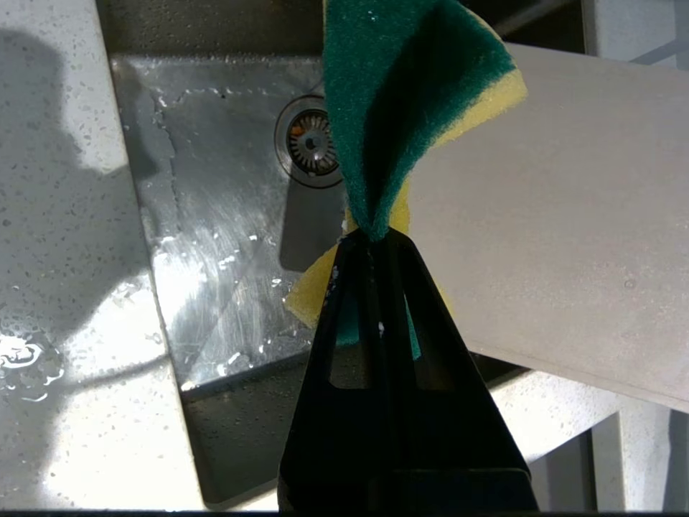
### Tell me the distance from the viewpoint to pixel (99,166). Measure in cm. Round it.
It's about 29 centimetres away.

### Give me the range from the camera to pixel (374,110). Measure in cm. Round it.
12 centimetres.

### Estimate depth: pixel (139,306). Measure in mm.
The camera is 303 millimetres from pixel (139,306).

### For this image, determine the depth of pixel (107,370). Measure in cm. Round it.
I'd estimate 29 centimetres.

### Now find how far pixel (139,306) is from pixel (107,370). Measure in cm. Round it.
roughly 4 centimetres

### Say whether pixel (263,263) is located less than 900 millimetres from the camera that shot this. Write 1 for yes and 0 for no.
1

